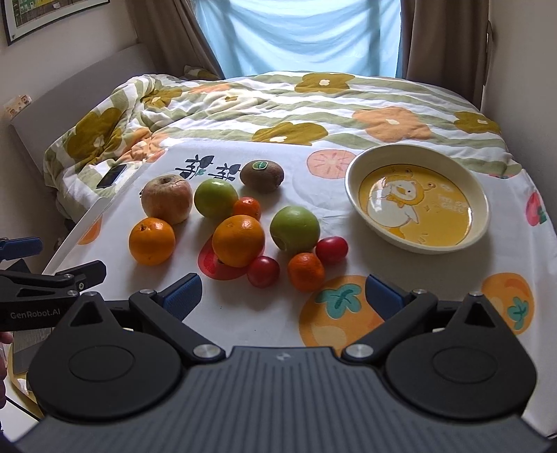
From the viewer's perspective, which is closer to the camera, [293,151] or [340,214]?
[340,214]

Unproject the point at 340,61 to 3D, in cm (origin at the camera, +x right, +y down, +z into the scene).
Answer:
(36.5, -94.6, 138.7)

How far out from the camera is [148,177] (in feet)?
1.419

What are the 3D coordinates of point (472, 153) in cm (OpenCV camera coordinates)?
(61.1, -19.5, 64.8)

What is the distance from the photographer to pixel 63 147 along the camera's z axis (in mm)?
756

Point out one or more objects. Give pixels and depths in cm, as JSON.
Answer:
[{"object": "tomato", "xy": [264, 271], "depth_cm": 25.2}, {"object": "yellow duck bowl", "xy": [418, 202], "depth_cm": 30.8}, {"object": "tangerine", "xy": [305, 271], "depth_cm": 23.7}]

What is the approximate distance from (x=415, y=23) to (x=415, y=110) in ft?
2.020

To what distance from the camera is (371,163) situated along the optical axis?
0.353 m

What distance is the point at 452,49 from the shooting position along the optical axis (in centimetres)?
97.1

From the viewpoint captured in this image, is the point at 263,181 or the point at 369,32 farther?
the point at 369,32

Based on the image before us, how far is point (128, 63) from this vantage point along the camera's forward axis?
122.5 centimetres

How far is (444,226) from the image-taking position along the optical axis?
0.276m

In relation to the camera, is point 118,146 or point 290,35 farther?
point 290,35

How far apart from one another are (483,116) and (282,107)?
904mm

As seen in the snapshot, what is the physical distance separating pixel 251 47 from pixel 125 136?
1042 millimetres

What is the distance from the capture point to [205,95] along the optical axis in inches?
44.59

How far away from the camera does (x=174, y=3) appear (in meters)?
1.148

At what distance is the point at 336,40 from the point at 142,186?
1.458m
